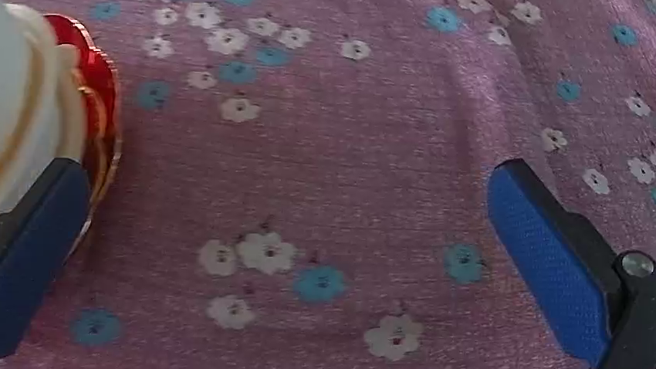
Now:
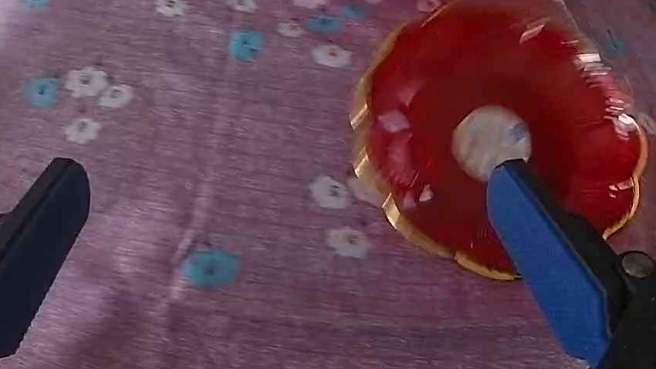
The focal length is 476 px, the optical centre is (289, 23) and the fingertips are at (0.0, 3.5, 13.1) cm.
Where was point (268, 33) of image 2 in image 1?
[177, 83]
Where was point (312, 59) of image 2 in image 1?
[219, 112]
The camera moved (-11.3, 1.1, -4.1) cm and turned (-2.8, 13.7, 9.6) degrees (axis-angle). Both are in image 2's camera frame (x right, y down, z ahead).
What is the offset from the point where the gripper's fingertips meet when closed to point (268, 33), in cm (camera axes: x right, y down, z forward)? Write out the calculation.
Same point in image 1: (177, 83)
Lens distortion: small
Without the rotation = (177, 83) rotated by (2.8, -13.7, -9.6) degrees = (60, 93)
Disparity in x = 60 - 268 = -208 px
Pixels from centre = 60 - 289 = -229 px
Depth = (focal length · move right - pixels from centre · move ahead) / disparity = (476 · (-11.3) - (-229) · (-4.1)) / (-208) = (-5378.8 - 938.9) / (-208) = -6317.7 / (-208) = 30.4 cm
Right of the camera = (x - centre x) · depth / focal length = (268 - 289) · 30.4 / 476 = -1.3 cm
Down from the camera = (y - centre y) · depth / focal length = (33 - 23) · 30.4 / 476 = 0.6 cm
Offset = (right, down, depth) - fingertips = (-1.3, 0.6, 30.4) - (0.0, 3.5, 13.1) = (-1.3, -2.9, 17.3) cm
Between the fingers? no
